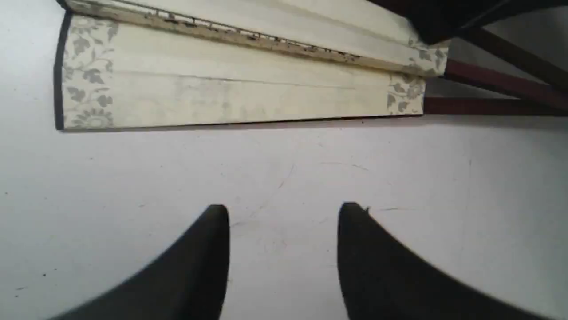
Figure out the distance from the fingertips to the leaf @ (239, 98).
113 millimeters
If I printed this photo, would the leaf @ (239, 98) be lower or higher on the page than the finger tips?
higher
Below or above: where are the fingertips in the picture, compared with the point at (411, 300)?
above
